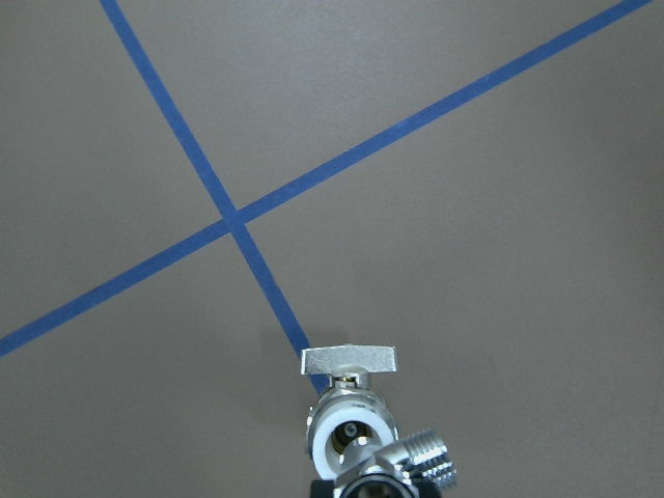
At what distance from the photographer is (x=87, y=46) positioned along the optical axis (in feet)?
1.067

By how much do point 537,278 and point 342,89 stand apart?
0.575ft

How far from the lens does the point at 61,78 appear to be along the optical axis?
0.321 meters

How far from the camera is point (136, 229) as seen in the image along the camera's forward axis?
0.999 feet

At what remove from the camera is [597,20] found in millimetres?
328

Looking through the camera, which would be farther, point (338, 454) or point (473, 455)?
point (473, 455)

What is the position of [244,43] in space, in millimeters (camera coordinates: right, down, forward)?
(-60, -139, 325)

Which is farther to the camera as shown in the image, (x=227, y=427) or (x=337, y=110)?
(x=337, y=110)

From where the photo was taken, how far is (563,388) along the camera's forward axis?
0.288 metres

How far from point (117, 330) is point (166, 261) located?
5.1 centimetres

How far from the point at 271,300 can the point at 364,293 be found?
2.29 inches

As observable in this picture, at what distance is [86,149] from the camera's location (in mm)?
313

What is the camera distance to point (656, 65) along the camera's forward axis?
323 mm

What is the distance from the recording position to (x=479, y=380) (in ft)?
0.949

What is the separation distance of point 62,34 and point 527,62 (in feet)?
1.041

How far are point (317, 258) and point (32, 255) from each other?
18.0 centimetres

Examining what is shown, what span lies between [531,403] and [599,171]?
154 mm

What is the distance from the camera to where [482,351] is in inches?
11.50

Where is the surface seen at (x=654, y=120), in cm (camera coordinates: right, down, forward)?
(21.3, -8.4, 31.6)

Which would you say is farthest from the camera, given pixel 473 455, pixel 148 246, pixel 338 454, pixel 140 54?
pixel 140 54

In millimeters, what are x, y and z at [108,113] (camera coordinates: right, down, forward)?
(-149, -89, 317)

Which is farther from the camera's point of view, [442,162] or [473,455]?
[442,162]

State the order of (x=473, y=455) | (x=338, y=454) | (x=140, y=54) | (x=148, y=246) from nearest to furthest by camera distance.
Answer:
1. (x=338, y=454)
2. (x=473, y=455)
3. (x=148, y=246)
4. (x=140, y=54)
